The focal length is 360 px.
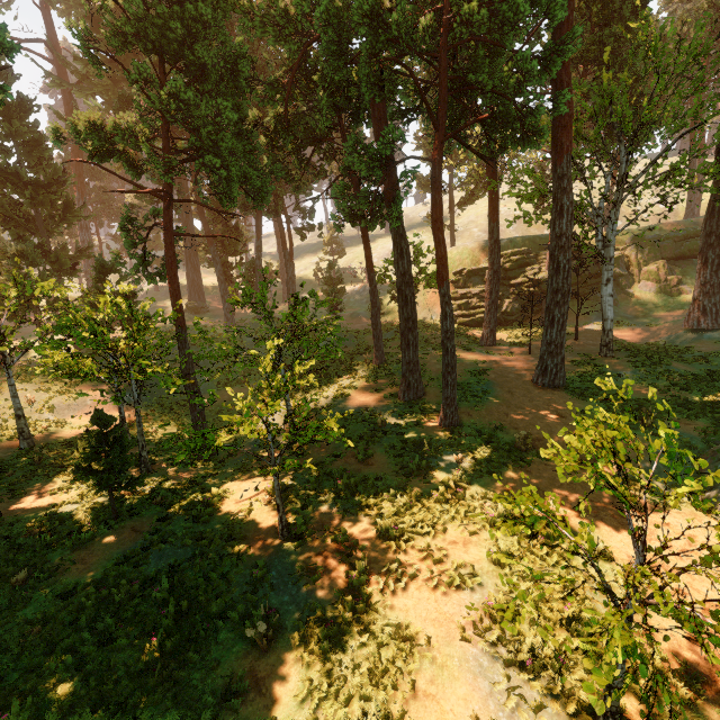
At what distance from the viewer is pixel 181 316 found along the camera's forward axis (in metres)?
15.9

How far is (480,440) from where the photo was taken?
548 inches

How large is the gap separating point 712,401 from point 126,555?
75.7 ft

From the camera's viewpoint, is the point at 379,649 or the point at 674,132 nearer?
the point at 379,649

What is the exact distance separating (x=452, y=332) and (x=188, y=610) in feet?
39.4

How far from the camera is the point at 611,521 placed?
9.88 m

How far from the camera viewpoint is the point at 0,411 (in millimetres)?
20953

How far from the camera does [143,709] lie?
20.8ft

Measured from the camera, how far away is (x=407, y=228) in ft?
254

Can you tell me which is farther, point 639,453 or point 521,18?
point 521,18

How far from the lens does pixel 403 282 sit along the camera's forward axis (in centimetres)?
1658

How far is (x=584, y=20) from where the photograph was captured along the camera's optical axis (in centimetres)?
2581

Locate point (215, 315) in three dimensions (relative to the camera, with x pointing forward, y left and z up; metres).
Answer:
(44.03, 17.68, 5.44)

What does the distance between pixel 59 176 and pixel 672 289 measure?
5504cm

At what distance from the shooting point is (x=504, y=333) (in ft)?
102

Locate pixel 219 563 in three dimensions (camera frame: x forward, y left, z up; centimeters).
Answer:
(957, 372, -540)

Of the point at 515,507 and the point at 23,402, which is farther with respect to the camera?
the point at 23,402

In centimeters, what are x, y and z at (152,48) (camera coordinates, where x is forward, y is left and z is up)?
(1337, 771, 1155)

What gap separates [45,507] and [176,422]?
1049cm

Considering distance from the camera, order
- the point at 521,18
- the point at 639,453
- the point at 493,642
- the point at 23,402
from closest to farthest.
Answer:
the point at 639,453
the point at 493,642
the point at 521,18
the point at 23,402

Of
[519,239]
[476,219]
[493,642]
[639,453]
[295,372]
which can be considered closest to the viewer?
[639,453]

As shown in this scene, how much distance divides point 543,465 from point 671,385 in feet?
34.9

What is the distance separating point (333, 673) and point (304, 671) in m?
0.57
